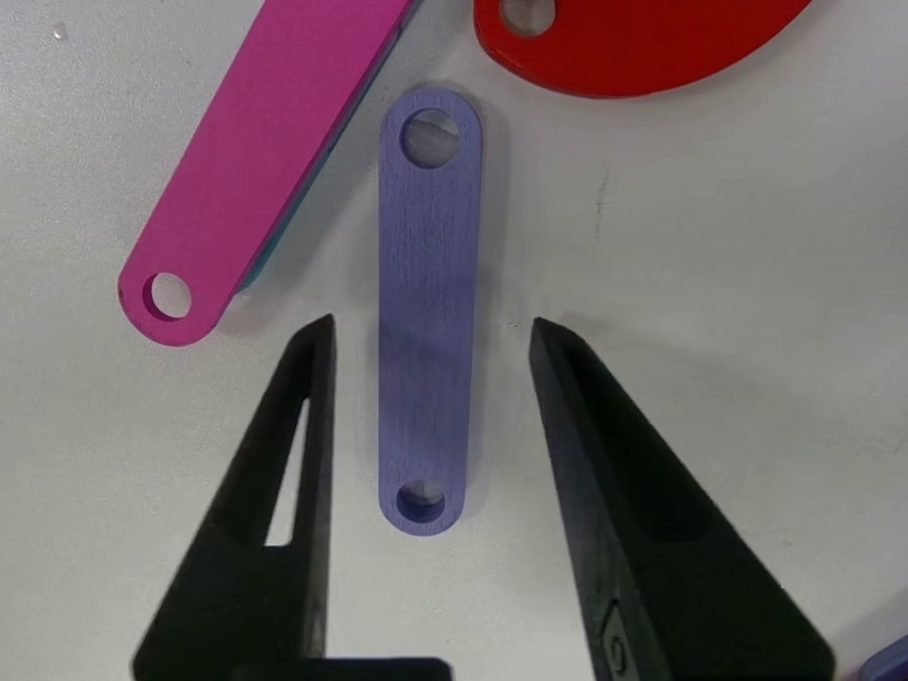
[request] What is the length of the purple bar located at (427, 306) at its widest or tallest, whichever is longer (mm)? Just the number.
[reply] 89
[request] is the purple bar located at (427, 306) thinner than 50 millimeters across
Answer yes or no.
[reply] Yes
[request] So how far is the purple bar located at (427, 306) from the pink bar located at (267, 152) (mm)? Just the number.
[reply] 41
[request] how far away is the pink bar located at (267, 152) from the camera in this shot
(Unit: mm) Just the number.
[reply] 116
